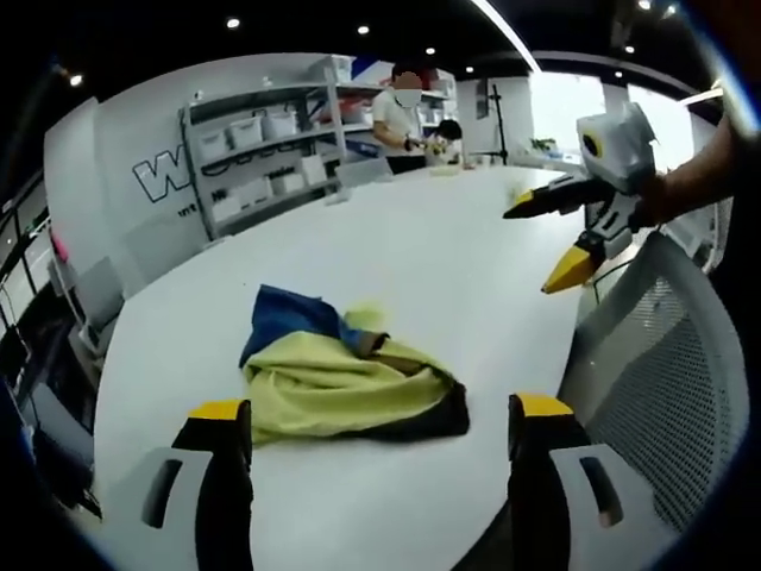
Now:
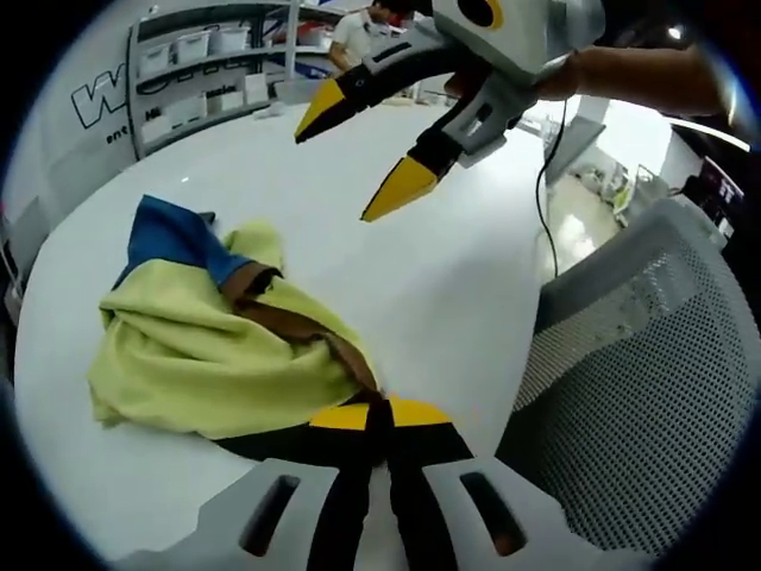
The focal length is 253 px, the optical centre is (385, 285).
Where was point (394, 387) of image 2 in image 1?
[472, 398]
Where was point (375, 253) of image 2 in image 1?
[453, 317]
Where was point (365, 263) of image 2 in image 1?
[447, 324]
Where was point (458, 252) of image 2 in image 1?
[512, 307]
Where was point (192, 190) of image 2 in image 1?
[294, 274]
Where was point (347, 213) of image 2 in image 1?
[429, 289]
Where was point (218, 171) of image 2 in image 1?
[312, 258]
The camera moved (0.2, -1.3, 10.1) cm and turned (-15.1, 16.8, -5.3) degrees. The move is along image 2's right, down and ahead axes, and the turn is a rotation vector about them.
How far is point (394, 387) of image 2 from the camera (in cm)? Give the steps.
Same point in image 1: (472, 398)
Lens distortion: too large to triangulate
Depth by eye ≈ 14.9 cm
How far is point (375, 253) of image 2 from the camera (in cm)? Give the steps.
Same point in image 1: (453, 317)
Lens distortion: small
Corrected for the turn = (453, 317) rotated by (15.1, -16.8, 5.3) degrees = (377, 252)
Parallax in x = 377 − 375 = 2 px, too small to triangulate
Depth by eye ≈ 23.2 cm
